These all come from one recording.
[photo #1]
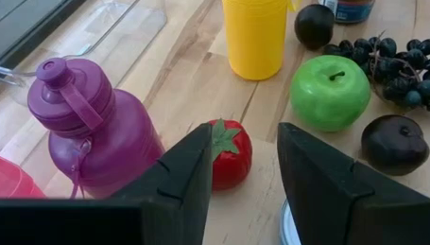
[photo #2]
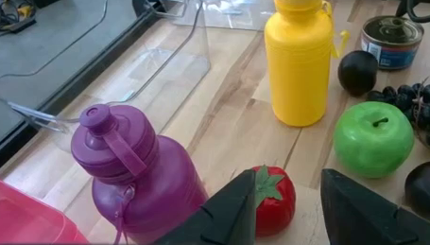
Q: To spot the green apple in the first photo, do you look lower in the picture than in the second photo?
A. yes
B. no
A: B. no
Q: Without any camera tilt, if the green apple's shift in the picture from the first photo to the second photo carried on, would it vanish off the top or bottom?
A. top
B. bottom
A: B. bottom
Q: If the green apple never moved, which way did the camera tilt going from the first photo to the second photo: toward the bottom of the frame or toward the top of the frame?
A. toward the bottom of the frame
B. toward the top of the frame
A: B. toward the top of the frame
